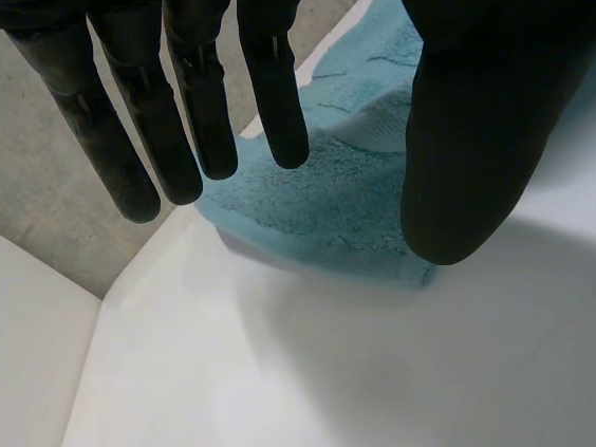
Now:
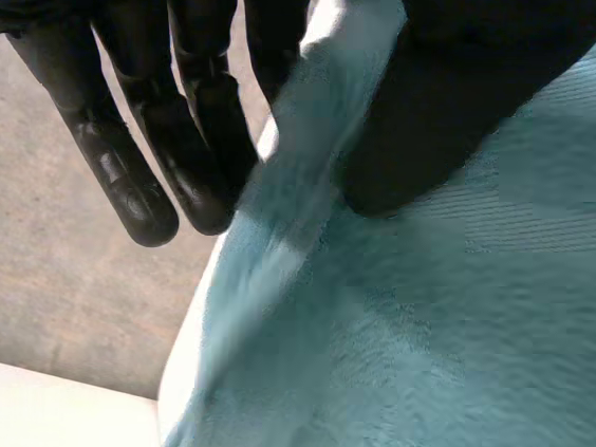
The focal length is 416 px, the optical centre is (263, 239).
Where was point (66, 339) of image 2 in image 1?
[40, 222]
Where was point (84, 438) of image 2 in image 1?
[29, 301]
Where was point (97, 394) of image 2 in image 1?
[52, 276]
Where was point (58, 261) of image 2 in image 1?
[55, 152]
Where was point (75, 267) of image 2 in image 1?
[68, 163]
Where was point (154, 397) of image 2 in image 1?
[101, 297]
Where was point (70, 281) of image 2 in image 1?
[60, 173]
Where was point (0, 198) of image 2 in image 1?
[22, 80]
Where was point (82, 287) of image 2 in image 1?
[69, 182]
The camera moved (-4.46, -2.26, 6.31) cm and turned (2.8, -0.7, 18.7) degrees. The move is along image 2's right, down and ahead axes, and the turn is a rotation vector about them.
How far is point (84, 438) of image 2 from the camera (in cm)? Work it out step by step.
Match in image 1: (29, 301)
Lens distortion: small
Without the rotation = (29, 301) rotated by (-2.8, 0.7, -18.7) degrees = (68, 393)
Shift in y = 393 - 438 = -45 px
Pixels from centre = 393 - 239 = 154 px
Depth = (focal length × move down - pixels from centre × move ahead) / shift = (416 × (-2.26) - 154 × 6.31) / (-45) = (-940.16 - 971.74) / (-45) = -1911.9 / (-45) = 42.5 cm
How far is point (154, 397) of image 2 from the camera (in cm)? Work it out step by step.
Match in image 1: (101, 297)
Lens distortion: small
Without the rotation = (101, 297) rotated by (-2.8, 0.7, -18.7) degrees = (136, 366)
Shift in y = 366 - 397 = -31 px
Pixels from centre = 366 - 239 = 127 px
Depth = (focal length × move down - pixels from centre × move ahead) / shift = (416 × (-2.26) - 127 × 6.31) / (-31) = (-940.16 - 801.37) / (-31) = -1741.53 / (-31) = 56.2 cm
